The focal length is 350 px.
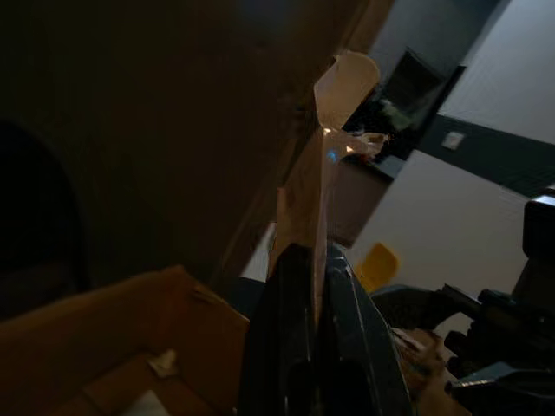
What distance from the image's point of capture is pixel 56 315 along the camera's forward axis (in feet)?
1.197

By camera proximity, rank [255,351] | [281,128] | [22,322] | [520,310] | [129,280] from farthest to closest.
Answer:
[281,128]
[129,280]
[22,322]
[520,310]
[255,351]

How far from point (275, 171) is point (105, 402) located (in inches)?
17.65

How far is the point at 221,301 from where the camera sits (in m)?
0.545

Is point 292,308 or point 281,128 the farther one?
point 281,128

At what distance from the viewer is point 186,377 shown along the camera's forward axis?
565 mm

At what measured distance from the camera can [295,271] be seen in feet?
0.262

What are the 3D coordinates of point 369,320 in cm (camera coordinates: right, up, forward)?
(1.8, -2.3, 7.2)

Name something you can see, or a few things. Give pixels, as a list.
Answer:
- thin card [334,131]

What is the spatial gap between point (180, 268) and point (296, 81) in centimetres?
38.0

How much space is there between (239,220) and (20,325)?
40.8cm

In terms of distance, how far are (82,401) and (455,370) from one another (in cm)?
46.6

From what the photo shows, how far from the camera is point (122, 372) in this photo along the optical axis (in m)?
0.523

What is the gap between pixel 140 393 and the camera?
0.508 metres

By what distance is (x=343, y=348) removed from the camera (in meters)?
0.066

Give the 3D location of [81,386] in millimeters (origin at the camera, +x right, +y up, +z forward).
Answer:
(-270, -243, 468)

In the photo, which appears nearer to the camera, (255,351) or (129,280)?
(255,351)

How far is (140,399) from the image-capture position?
441mm
